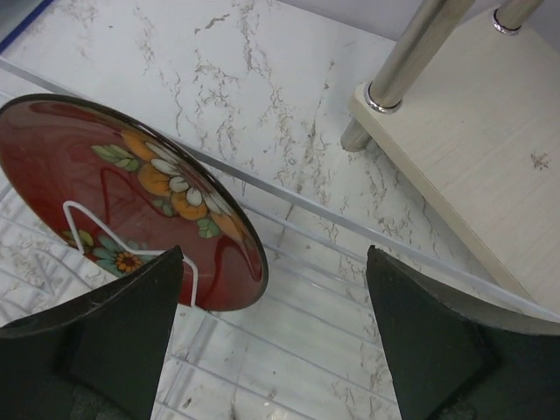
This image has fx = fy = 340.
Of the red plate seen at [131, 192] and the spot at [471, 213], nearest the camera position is the red plate seen at [131, 192].
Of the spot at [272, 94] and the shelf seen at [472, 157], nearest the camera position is the shelf seen at [472, 157].
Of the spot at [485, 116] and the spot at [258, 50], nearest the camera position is the spot at [485, 116].
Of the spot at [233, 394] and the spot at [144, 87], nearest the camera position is the spot at [233, 394].
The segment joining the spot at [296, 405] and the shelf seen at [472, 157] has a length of 22 cm.
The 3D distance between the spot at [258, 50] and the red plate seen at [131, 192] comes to 23 cm.
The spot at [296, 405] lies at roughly 24 cm from the camera.
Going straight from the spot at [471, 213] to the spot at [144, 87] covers 29 cm.
